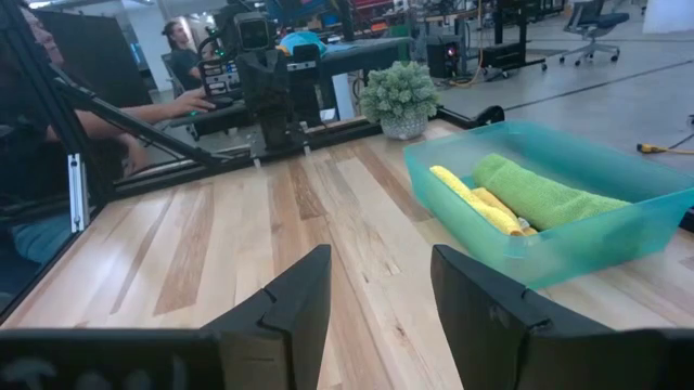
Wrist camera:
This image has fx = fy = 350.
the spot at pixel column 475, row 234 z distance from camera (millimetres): 342
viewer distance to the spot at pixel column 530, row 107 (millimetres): 3217
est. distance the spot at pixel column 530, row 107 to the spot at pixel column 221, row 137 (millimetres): 3124
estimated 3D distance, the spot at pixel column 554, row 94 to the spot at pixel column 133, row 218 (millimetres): 3773
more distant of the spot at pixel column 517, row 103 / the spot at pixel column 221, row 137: spot at pixel column 517, row 103
